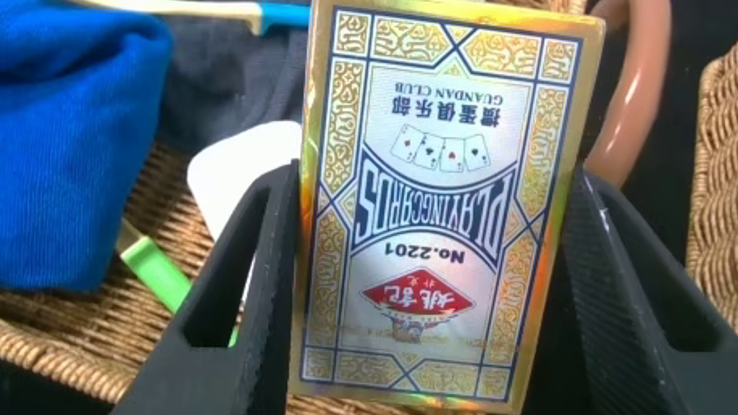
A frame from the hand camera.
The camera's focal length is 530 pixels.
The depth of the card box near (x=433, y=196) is 12cm.
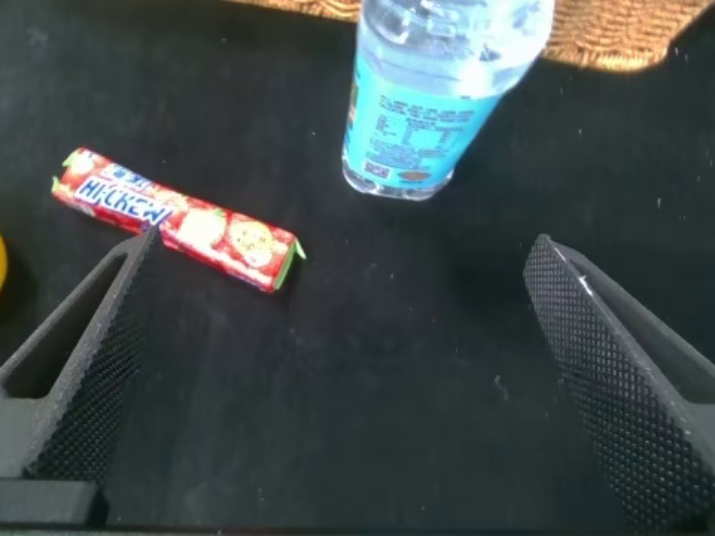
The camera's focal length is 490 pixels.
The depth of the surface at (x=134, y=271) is 10cm.
